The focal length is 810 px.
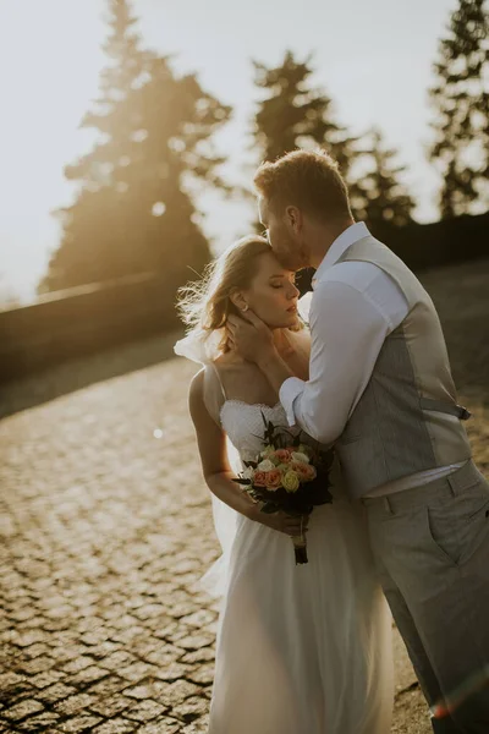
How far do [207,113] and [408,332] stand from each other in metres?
39.2

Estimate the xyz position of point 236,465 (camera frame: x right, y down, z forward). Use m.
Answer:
(-0.04, 0.47, 3.90)

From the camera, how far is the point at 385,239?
26609mm

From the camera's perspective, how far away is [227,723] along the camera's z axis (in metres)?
3.49

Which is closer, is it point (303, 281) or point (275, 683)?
point (275, 683)

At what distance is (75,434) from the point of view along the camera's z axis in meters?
11.4

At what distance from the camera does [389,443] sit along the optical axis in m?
2.85

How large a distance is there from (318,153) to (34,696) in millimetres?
3600

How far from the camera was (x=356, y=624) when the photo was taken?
339 cm

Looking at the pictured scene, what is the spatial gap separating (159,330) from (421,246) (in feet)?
34.6

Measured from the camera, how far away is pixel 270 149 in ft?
136

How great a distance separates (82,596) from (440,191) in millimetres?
46143

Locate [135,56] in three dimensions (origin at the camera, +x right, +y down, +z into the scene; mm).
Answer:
(-5225, -14799, 38719)

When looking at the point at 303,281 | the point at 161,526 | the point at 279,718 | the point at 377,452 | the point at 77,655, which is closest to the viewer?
the point at 377,452

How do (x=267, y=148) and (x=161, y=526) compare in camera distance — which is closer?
(x=161, y=526)

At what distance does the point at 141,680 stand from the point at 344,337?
10.1ft

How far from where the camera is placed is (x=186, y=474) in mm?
8938

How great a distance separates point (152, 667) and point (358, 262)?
3.27 m

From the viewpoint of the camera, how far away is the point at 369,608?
3.48m

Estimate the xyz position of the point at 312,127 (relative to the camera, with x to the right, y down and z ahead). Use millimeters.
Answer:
(3496, -12316, 41781)

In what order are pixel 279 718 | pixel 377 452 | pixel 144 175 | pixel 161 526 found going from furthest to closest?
pixel 144 175 → pixel 161 526 → pixel 279 718 → pixel 377 452

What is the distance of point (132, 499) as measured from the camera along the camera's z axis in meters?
8.34

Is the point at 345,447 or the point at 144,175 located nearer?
the point at 345,447
